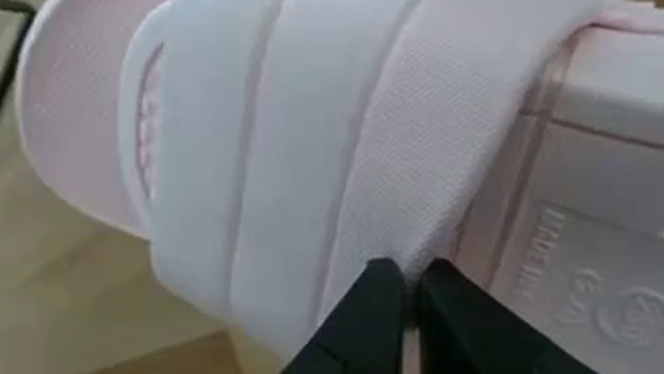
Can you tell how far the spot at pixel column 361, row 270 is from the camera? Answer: Its depth is about 4.3 inches.
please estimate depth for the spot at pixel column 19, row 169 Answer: Close to 17.0 inches.
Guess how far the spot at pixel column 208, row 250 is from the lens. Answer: Roughly 5.0 inches from the viewpoint.
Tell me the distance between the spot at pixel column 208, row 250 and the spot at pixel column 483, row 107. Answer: I get 2.4 inches.
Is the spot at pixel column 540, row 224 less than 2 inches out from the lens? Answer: nope
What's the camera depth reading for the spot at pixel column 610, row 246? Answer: Close to 4.3 inches.
